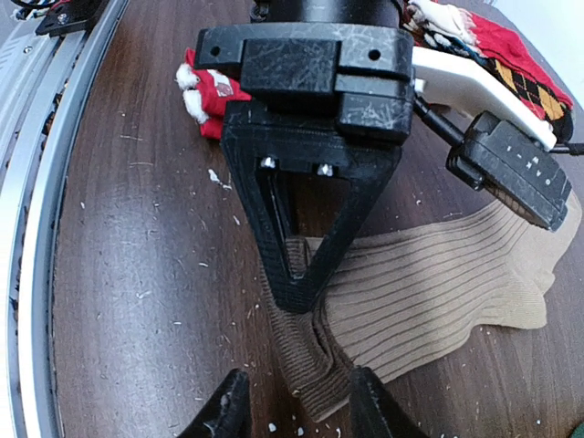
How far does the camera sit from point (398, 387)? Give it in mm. 135mm, roughly.
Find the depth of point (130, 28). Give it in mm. Roughly 224mm.
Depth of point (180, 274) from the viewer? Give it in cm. 14cm or so.
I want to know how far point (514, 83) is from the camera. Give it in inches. Roughly 11in.
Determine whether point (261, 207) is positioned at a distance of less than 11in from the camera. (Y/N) Y
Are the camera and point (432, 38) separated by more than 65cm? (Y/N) N
